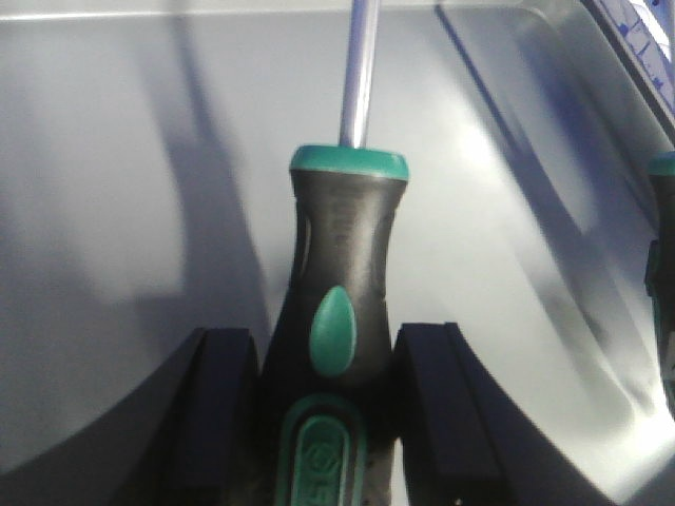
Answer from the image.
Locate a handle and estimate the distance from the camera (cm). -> (343,242), 9.8 cm
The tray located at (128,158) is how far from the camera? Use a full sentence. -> The picture puts the tray located at (128,158) at a depth of 14.8 cm.
